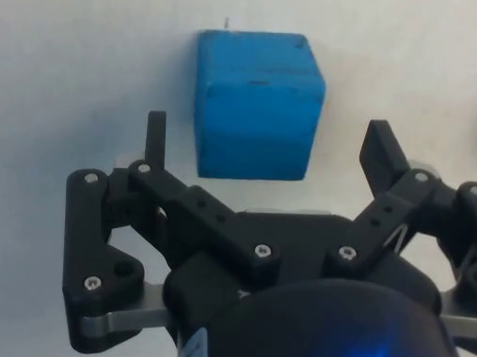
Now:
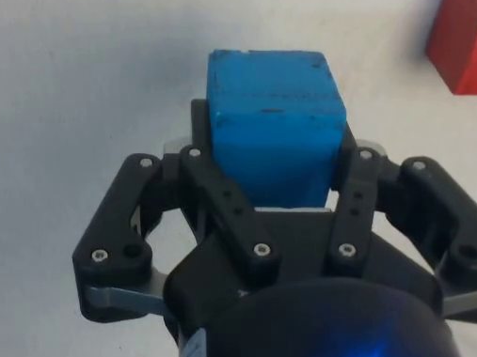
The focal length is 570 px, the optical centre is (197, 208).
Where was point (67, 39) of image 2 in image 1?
[114, 101]
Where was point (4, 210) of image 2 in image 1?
[18, 278]
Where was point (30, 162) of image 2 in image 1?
[55, 228]
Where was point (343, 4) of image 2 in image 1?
[427, 79]
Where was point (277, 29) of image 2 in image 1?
[349, 102]
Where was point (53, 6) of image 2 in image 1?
[102, 65]
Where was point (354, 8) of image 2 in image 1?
[438, 85]
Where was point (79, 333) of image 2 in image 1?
out of view
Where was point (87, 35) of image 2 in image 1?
[137, 98]
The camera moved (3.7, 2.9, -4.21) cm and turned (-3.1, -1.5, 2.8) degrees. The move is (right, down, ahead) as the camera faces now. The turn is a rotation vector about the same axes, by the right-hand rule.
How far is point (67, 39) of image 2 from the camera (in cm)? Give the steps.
Same point in image 1: (114, 101)
Lens distortion: small
Without the rotation = (114, 101) rotated by (3.1, 1.5, -2.8) degrees = (122, 73)
Disparity in x = 122 - 67 = 55 px
Pixels from centre = 122 - 197 = -75 px
Depth = (focal length * move right - pixels from centre * move ahead) / disparity = (570 * 3.7 - (-75) * (-4.21)) / 55 = (2109 - 315.75) / 55 = 1793.25 / 55 = 32.6 cm
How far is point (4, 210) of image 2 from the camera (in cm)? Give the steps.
Same point in image 1: (18, 278)
Lens distortion: small
Without the rotation = (18, 278) rotated by (3.1, 1.5, -2.8) degrees = (38, 255)
Disparity in y = 255 - 210 = 45 px
Pixels from centre = 255 - 208 = 47 px
Depth = (focal length * move down - pixels from centre * move ahead) / disparity = (570 * 2.9 - 47 * (-4.21)) / 45 = (1653 - (-197.87)) / 45 = 1850.87 / 45 = 41.1 cm
